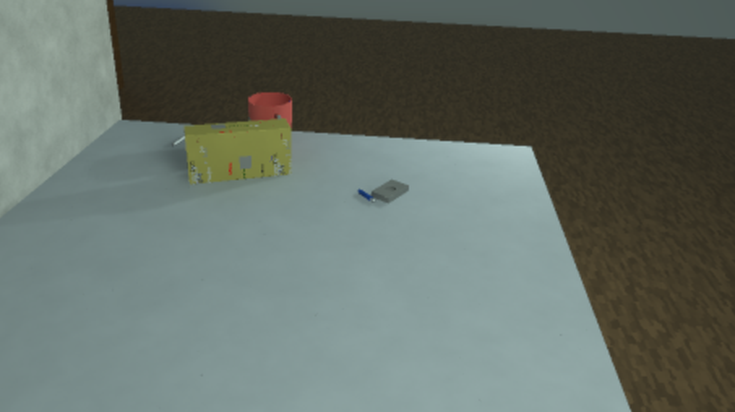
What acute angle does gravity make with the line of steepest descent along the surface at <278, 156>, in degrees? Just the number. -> 0
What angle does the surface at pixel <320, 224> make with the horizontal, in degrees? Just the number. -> 0
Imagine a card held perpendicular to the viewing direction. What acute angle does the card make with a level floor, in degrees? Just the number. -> 61
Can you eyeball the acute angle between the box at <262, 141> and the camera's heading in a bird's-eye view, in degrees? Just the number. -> 71
